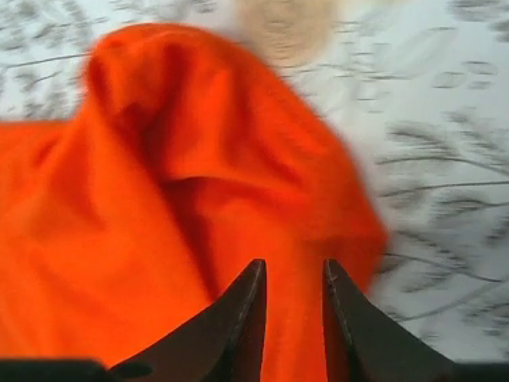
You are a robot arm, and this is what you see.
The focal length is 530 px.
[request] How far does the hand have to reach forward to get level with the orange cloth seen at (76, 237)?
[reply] 58mm
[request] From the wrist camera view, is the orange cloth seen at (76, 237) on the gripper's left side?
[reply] yep
